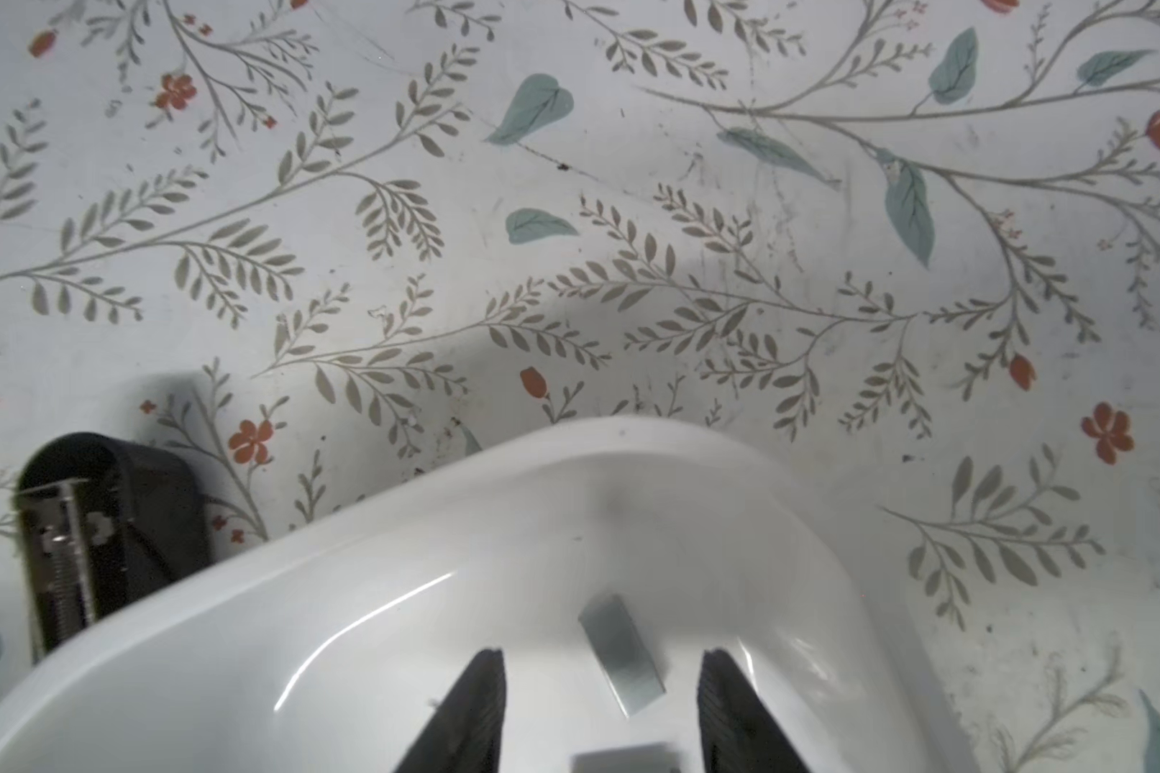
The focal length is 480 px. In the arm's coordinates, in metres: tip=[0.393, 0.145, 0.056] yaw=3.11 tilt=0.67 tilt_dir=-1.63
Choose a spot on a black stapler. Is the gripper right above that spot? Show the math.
Black stapler: pixel (111, 519)
Spot straight below the gripper: (596, 623)
Gap right in the image ≈ -0.116 m
Gap up in the image ≈ 0.027 m
Image right, in the arm's axes = (cos(yaw), sin(yaw)) = (cos(3.11), sin(3.11)) = (-1.000, 0.032)
Image up, in the arm's axes = (-sin(yaw), cos(yaw)) = (-0.032, -1.000)
Move = gap right · image right + gap up · image up = -0.116 · (-1.000, 0.032) + 0.027 · (-0.032, -1.000) = (0.115, -0.031) m
Target = tip + move = (0.393, 0.145) + (0.115, -0.031) = (0.508, 0.114) m
Length of the move = √(0.115² + (-0.031)²) = 0.119 m
Lined up (within 0.02 m)? 0.119 ≥ 0.02, so no
